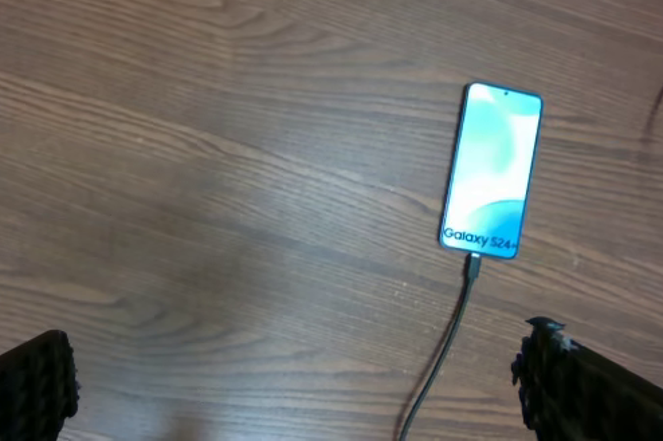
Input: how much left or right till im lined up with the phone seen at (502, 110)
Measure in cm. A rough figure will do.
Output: For the phone seen at (502, 110): 20cm right.
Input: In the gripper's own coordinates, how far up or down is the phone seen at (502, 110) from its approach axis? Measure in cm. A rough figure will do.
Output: It's 3cm down in the gripper's frame.
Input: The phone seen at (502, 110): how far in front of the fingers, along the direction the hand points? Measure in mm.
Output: 330mm forward.
